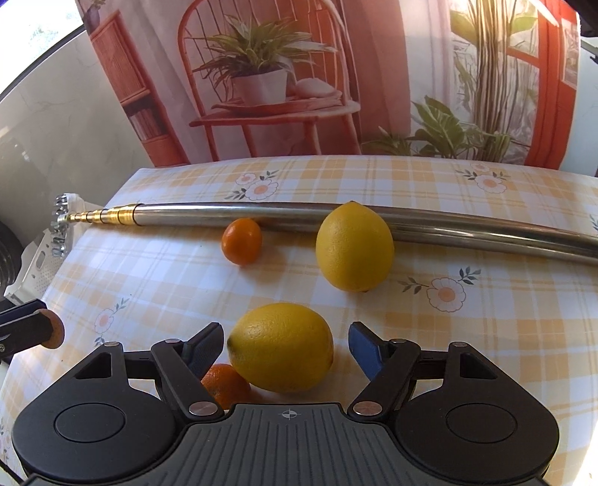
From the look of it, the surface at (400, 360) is 7.8 cm from the camera.
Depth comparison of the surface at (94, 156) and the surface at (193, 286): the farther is the surface at (94, 156).
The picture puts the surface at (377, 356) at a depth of 9.5 cm.
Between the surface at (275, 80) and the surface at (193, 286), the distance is 51.6 cm.
